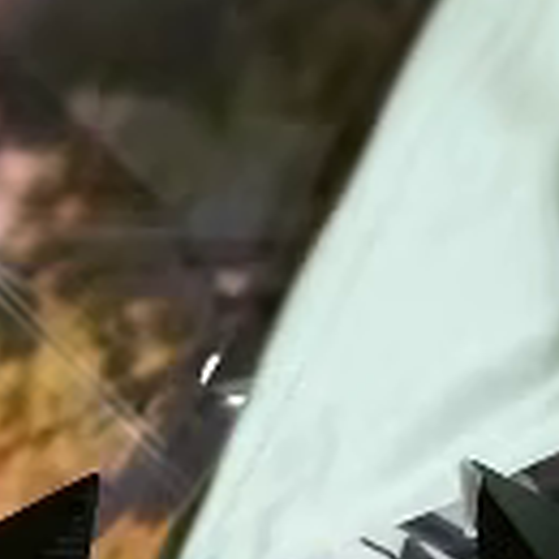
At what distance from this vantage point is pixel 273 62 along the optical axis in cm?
19.9

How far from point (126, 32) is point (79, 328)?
0.206 feet

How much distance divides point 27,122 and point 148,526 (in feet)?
0.436

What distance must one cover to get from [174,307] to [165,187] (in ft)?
0.107

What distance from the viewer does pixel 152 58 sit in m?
0.180

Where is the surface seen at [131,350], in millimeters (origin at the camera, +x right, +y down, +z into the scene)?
(-32, 15, 221)

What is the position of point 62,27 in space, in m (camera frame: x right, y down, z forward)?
(-0.034, -0.039, 0.164)

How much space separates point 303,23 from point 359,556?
0.752 feet

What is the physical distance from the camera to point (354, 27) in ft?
0.683

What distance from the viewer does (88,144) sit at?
0.181m

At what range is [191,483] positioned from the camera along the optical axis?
0.269 metres

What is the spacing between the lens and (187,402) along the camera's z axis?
0.245 metres

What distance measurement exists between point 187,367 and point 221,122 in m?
0.064

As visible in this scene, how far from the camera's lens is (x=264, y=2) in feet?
0.621

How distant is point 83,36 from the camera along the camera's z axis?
0.551 feet

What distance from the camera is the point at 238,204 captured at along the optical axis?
0.216 meters

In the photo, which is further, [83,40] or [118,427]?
[118,427]

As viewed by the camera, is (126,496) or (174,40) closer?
(174,40)

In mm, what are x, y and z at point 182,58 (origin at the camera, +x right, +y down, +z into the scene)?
(-17, -39, 184)
